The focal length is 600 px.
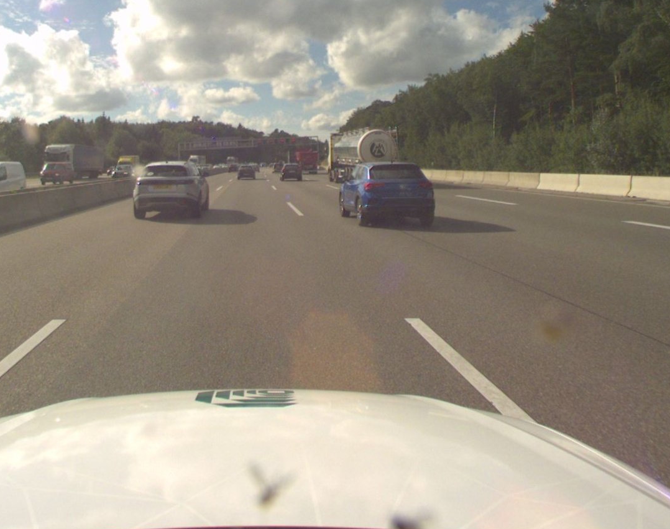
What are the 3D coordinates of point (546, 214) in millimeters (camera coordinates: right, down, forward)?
(5678, -1489, 17903)

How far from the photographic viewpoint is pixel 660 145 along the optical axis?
49234 millimetres

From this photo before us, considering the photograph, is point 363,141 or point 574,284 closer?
point 574,284

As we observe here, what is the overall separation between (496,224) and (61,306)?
11164 mm

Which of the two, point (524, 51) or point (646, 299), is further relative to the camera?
point (524, 51)

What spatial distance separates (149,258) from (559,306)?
19.9 ft

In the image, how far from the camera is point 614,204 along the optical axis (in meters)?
21.5

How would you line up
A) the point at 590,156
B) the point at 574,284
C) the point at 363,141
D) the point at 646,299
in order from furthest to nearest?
1. the point at 590,156
2. the point at 363,141
3. the point at 574,284
4. the point at 646,299

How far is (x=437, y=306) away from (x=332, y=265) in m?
2.82

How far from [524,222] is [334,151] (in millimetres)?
32673

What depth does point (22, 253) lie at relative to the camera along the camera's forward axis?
9975mm

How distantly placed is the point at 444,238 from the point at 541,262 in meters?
3.00

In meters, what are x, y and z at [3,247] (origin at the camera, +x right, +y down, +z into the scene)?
(-6.31, -0.26, 10.68)

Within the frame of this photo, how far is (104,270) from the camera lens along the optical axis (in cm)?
846

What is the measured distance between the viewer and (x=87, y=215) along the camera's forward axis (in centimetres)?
1794

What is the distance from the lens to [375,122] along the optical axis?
34651 millimetres

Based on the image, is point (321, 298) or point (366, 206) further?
point (366, 206)

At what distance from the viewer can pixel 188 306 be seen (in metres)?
6.48

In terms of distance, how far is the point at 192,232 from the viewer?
44.0ft

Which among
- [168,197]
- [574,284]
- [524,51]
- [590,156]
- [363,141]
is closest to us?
[574,284]

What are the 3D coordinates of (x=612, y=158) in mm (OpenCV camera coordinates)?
(21188, -8547, 50742)

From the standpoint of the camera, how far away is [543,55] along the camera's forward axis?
77.7 meters

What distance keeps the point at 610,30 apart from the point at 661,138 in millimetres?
17969
